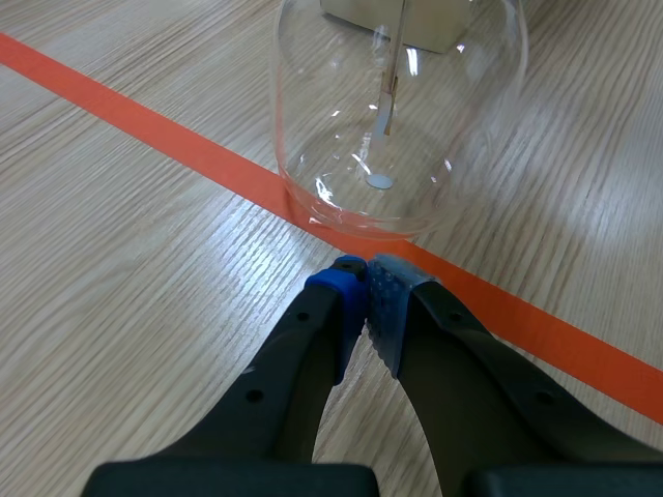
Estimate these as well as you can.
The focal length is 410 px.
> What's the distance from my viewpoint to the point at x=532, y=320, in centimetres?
16.1 cm
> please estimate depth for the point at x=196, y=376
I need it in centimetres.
14.7 cm
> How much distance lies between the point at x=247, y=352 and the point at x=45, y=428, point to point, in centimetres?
7.1 cm
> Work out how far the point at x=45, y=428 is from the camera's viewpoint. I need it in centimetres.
13.7 cm
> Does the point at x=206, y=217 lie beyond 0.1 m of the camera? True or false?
true
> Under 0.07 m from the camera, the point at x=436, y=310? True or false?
false
